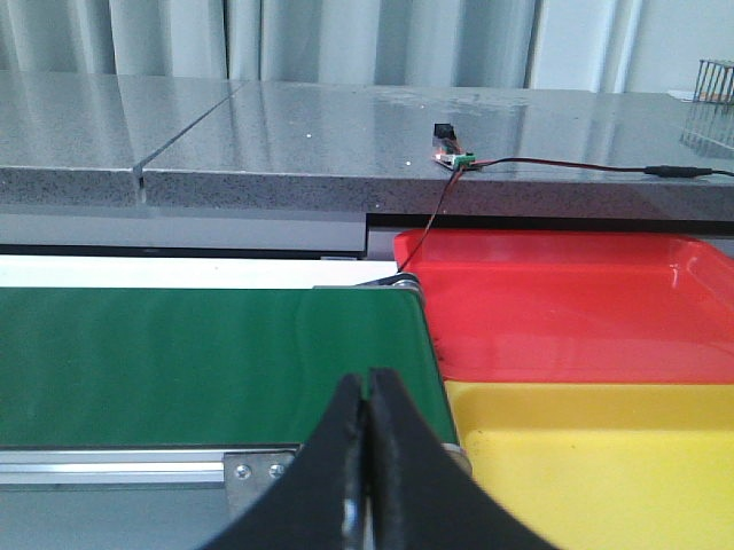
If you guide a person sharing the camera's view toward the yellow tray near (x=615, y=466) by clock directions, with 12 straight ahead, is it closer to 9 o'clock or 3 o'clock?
3 o'clock
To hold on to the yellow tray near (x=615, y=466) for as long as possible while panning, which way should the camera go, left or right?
right
